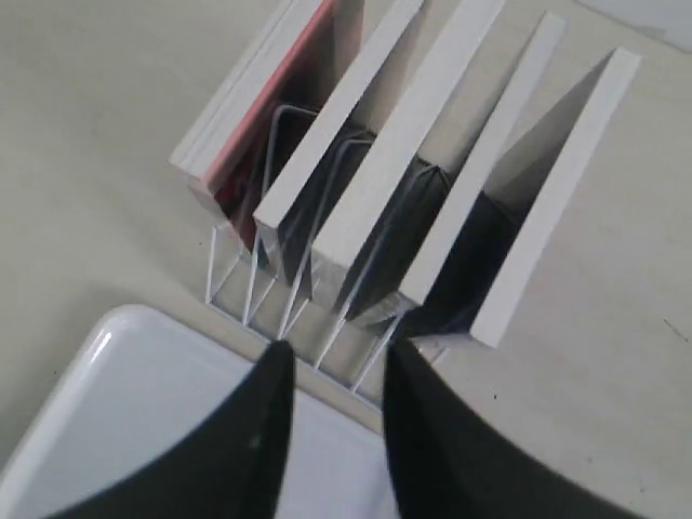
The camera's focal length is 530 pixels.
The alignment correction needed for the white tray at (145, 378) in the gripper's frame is 143 mm to the left and 164 mm down.
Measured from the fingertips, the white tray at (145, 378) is 319 mm away.
